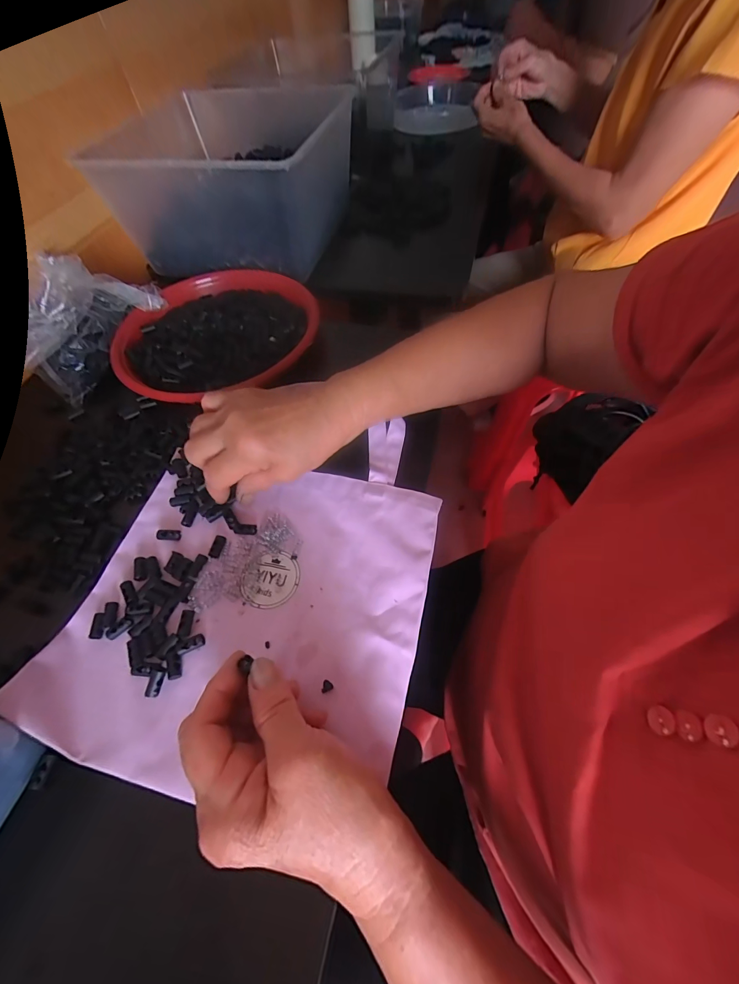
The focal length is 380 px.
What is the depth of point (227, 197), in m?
0.46
